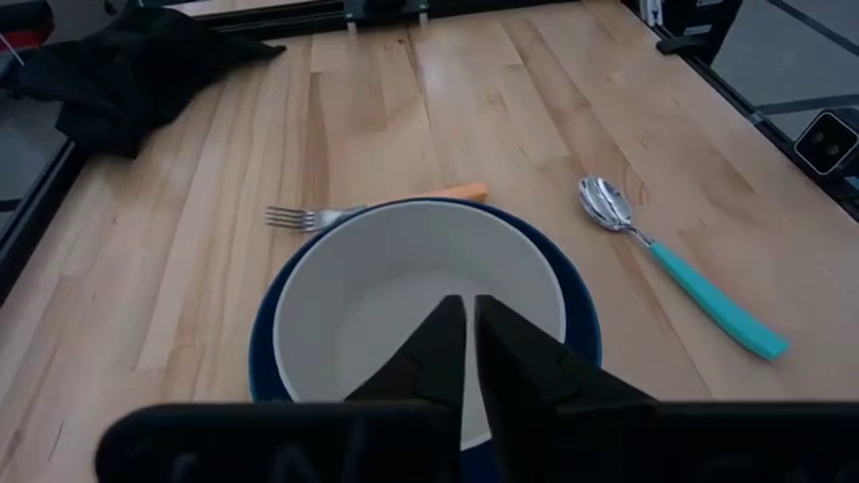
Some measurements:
**To move the blue plate seen at column 583, row 328 away from the middle of the image, do I slide it left or right?**
right

**Relative to the gripper, which way, left or right in the camera view, is the teal-handled spoon seen at column 604, row 201's sideways misalignment?**
right

**To tow the fork seen at column 305, row 220 farther from the teal-handled spoon seen at column 604, row 201, which way should the robot drag it, left or right?**
left

